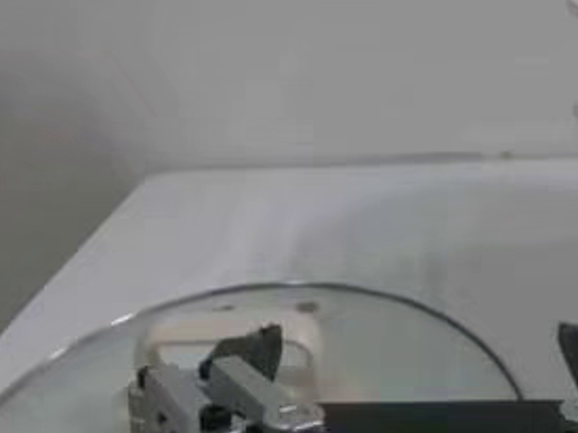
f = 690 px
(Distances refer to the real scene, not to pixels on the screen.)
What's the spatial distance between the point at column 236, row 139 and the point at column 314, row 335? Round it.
41 cm
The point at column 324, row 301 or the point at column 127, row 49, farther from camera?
The point at column 127, row 49
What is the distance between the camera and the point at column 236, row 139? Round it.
70 cm
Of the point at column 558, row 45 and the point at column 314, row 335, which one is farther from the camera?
The point at column 558, row 45
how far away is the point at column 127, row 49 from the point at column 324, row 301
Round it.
36 cm
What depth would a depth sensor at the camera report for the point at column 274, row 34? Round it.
65 cm
